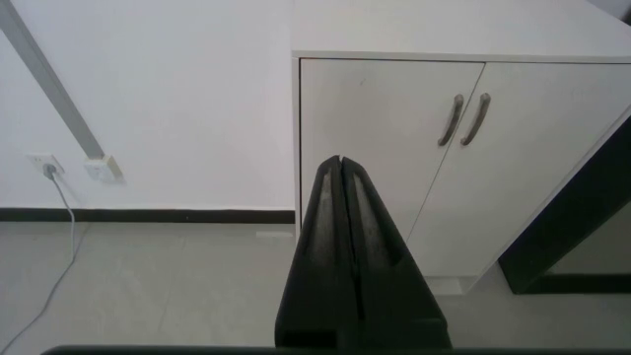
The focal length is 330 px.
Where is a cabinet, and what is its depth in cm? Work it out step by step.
Pixel: (394, 148)
Edge pixels: (295, 146), (599, 146)
Apparent size = 599 - 295 = 304 px
Physical size ≈ 49.2 cm
Distance from the camera = focal length * physical size / apparent size = 330 * 49.2 / 304 = 53.4 cm
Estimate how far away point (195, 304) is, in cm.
92.9
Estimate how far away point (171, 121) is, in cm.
80.4
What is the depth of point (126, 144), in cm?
85.5
